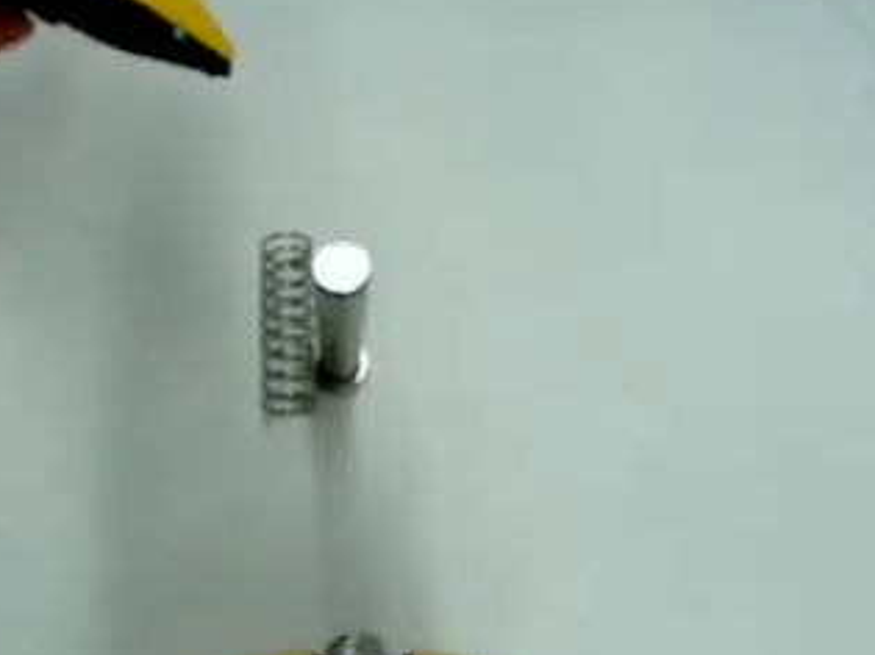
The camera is 157 mm above the table.
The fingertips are 18 mm off the table.
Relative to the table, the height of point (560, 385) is 0 mm.
